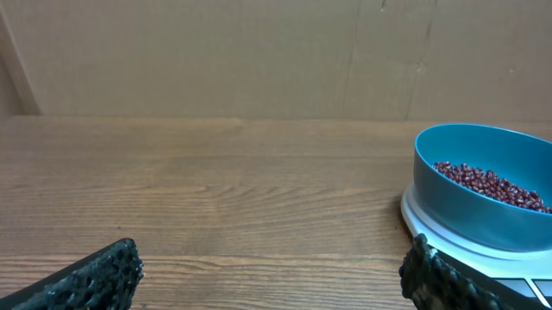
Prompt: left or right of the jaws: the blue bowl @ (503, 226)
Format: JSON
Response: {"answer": "right"}

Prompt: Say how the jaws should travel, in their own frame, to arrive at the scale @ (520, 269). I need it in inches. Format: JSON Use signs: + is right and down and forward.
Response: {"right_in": 8.9, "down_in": 5.4, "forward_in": 4.5}

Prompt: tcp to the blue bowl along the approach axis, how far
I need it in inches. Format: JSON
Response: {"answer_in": 4.4}

